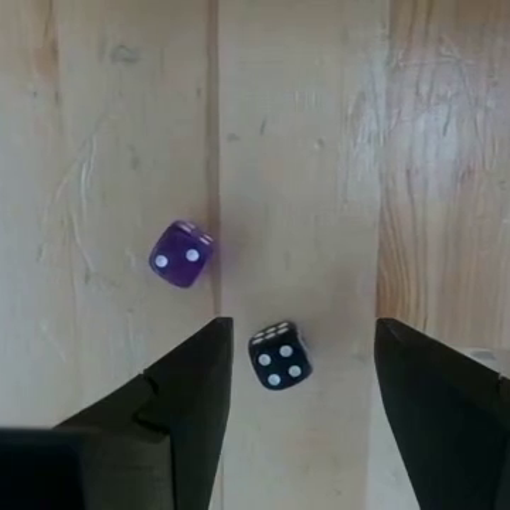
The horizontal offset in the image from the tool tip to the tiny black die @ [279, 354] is 0.2 inches left.
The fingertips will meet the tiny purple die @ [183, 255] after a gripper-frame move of 1.2 inches left, 0.6 inches up and 0.5 inches forward.
